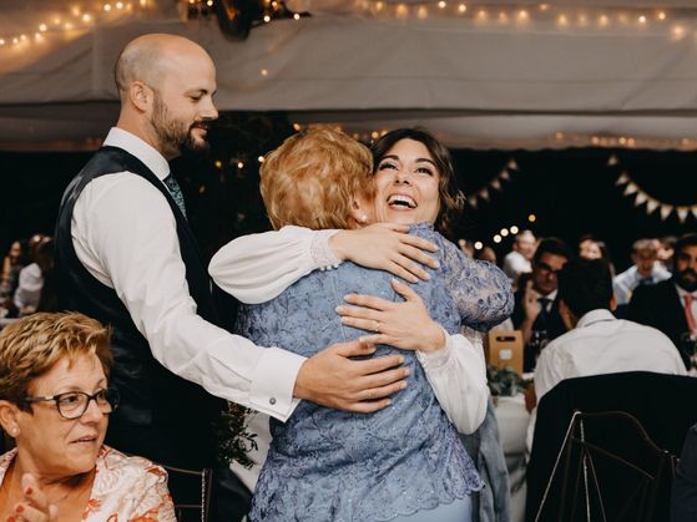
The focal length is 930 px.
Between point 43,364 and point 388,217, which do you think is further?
point 388,217

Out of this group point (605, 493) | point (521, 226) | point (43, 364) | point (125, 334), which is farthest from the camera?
point (521, 226)

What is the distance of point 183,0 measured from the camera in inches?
137

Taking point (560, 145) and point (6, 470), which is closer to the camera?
point (6, 470)

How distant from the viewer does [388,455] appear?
1720 millimetres

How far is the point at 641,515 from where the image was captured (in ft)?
7.72

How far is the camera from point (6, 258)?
10768mm

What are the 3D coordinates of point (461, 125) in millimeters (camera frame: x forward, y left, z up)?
(4372, -531, 636)

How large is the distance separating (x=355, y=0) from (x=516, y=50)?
634 millimetres

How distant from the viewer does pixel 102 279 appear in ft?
6.80

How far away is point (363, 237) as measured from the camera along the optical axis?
1.70m

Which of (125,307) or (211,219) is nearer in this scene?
(125,307)

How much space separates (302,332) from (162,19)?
2.12 meters

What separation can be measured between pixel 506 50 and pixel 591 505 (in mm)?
1651

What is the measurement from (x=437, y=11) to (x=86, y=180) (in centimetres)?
187

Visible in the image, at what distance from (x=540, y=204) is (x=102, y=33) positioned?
945 centimetres

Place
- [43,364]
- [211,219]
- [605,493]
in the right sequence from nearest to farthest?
[43,364]
[605,493]
[211,219]

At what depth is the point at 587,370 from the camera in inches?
134

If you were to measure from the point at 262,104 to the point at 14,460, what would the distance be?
2049mm

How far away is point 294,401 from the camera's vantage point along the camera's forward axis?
1751 mm

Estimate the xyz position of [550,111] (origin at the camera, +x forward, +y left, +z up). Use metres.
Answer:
(3.60, -0.78, 0.58)

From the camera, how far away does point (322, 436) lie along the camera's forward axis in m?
1.74

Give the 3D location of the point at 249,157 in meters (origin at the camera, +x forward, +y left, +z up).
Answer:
(4.52, 0.48, 0.50)
